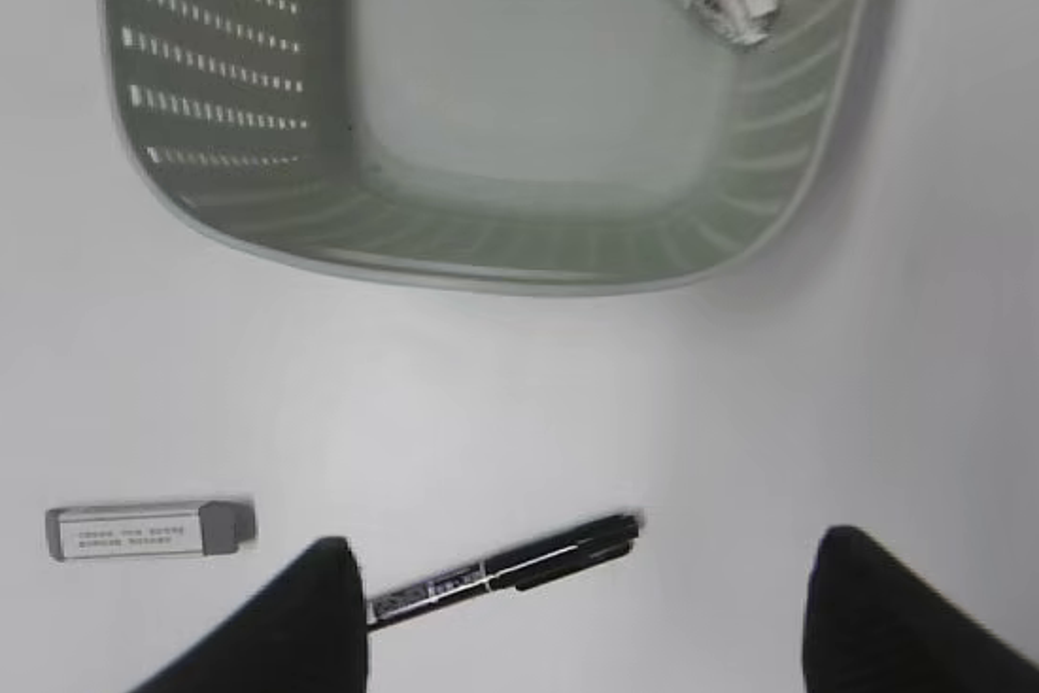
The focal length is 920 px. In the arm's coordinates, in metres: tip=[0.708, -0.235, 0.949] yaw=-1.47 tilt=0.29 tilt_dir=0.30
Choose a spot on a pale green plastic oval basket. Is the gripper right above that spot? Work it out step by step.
Pale green plastic oval basket: at (514, 144)
Where the gripper would land: (609, 416)
Error right in the picture ≈ -0.028 m
Error up in the picture ≈ 0.081 m
Picture right, in the arm's axes = (cos(yaw), sin(yaw)) = (cos(-1.47), sin(-1.47)) = (0.101, -0.995)
Picture up, in the arm's axes = (-sin(yaw), cos(yaw)) = (0.995, 0.101)
Move = error right × picture right + error up × picture up = -0.028 × (0.101, -0.995) + 0.081 × (0.995, 0.101) = (0.078, 0.036) m
Target = tip + move = (0.708, -0.235) + (0.078, 0.036) = (0.786, -0.199) m
Length of the move = √(0.078² + 0.036²) = 0.086 m
Lined up (within 0.02 m)? 0.086 ≥ 0.02, so no
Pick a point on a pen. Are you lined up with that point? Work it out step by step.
Pen: at (548, 559)
Where the gripper would land: (609, 416)
Error right in the picture ≈ -0.019 m
Error up in the picture ≈ -0.045 m
Picture right, in the arm's axes = (cos(yaw), sin(yaw)) = (cos(-1.47), sin(-1.47)) = (0.101, -0.995)
Picture up, in the arm's axes = (-sin(yaw), cos(yaw)) = (0.995, 0.101)
Move = error right × picture right + error up × picture up = -0.019 × (0.101, -0.995) + (-0.045) × (0.995, 0.101) = (-0.047, 0.014) m
Target = tip + move = (0.708, -0.235) + (-0.047, 0.014) = (0.661, -0.221) m
Length of the move = √((-0.047)² + 0.014²) = 0.049 m
Lined up (within 0.02 m)? 0.049 ≥ 0.02, so no
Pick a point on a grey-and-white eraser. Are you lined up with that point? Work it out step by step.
Grey-and-white eraser: at (170, 527)
Where the gripper would land: (609, 416)
Error right in the picture ≈ -0.135 m
Error up in the picture ≈ -0.035 m
Picture right, in the arm's axes = (cos(yaw), sin(yaw)) = (cos(-1.47), sin(-1.47)) = (0.101, -0.995)
Picture up, in the arm's axes = (-sin(yaw), cos(yaw)) = (0.995, 0.101)
Move = error right × picture right + error up × picture up = -0.135 × (0.101, -0.995) + (-0.035) × (0.995, 0.101) = (-0.048, 0.131) m
Target = tip + move = (0.708, -0.235) + (-0.048, 0.131) = (0.660, -0.104) m
Length of the move = √((-0.048)² + 0.131²) = 0.140 m
Lined up (within 0.02 m)? 0.140 ≥ 0.02, so no
